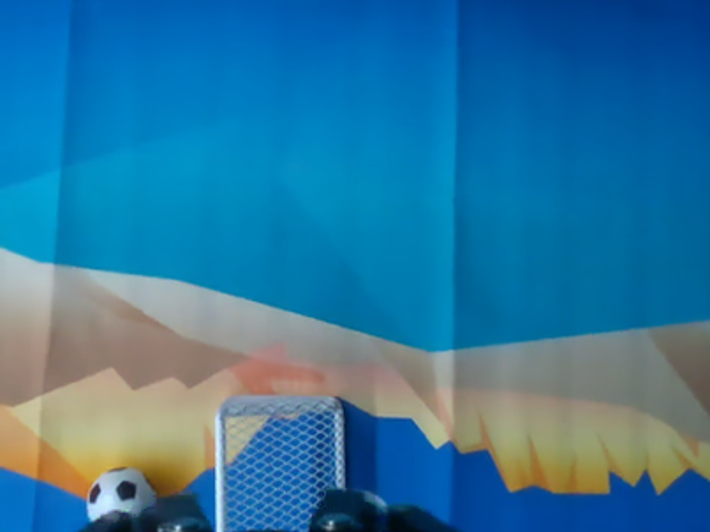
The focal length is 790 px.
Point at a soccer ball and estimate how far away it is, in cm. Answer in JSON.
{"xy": [122, 492], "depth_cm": 39.2}
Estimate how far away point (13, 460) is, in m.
0.42
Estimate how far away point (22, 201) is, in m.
0.43
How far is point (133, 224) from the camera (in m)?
0.43
